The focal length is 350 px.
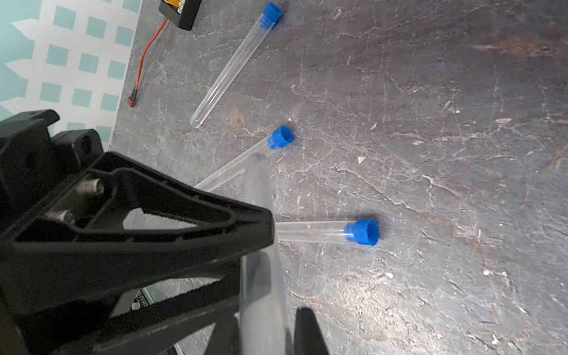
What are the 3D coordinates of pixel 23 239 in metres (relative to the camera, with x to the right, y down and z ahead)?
(-0.078, 0.017, 0.100)

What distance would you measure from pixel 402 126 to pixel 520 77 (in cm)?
6.9

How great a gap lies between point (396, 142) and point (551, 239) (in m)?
0.095

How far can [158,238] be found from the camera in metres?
0.111

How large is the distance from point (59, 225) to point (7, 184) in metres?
0.022

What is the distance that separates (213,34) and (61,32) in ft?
1.062

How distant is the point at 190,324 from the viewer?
0.122 m

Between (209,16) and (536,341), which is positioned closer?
(536,341)

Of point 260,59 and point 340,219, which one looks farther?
point 260,59

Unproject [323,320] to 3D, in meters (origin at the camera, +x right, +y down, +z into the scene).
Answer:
(0.029, 0.102, 0.281)

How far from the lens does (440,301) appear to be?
0.225m

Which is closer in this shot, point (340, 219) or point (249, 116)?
point (340, 219)

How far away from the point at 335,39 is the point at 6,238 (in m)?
0.249

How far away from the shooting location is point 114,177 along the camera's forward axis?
5.30 inches

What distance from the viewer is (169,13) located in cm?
41.9

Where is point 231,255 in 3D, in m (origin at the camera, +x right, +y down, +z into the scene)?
(-0.018, 0.024, 0.118)

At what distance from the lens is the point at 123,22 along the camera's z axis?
585mm

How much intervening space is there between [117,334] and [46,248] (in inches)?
1.48

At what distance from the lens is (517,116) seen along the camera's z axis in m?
0.198

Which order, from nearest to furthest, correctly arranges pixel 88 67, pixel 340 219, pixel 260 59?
pixel 340 219 → pixel 260 59 → pixel 88 67

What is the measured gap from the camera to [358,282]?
0.858 feet

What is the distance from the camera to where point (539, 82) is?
19.1 cm

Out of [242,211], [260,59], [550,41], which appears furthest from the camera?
[260,59]
